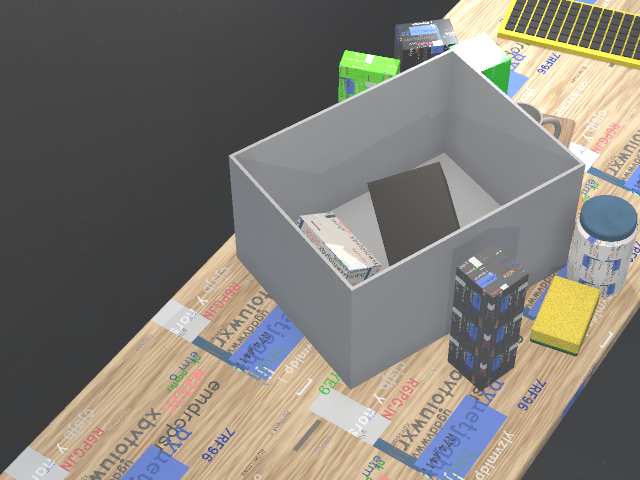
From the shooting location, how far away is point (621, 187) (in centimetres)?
226.1

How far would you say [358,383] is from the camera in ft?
6.58

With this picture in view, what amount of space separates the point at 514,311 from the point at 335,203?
1.370ft

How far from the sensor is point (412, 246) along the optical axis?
204.0cm

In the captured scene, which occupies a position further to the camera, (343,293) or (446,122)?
(446,122)

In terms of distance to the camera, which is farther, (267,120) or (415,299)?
(267,120)

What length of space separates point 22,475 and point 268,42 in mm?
999

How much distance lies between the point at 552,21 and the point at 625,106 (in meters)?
0.23

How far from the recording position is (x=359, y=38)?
2905 mm

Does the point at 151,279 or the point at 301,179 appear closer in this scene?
the point at 301,179

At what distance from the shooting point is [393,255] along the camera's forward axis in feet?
6.70

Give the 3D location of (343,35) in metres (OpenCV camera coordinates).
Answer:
(0.047, -0.408, 2.836)

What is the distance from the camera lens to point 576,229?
6.729 feet

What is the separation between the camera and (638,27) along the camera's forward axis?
249.2 centimetres

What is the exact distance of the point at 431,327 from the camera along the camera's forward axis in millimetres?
2026

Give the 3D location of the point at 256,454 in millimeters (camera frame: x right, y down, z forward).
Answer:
(-86, 292, 1937)

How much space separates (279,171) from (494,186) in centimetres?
35.8
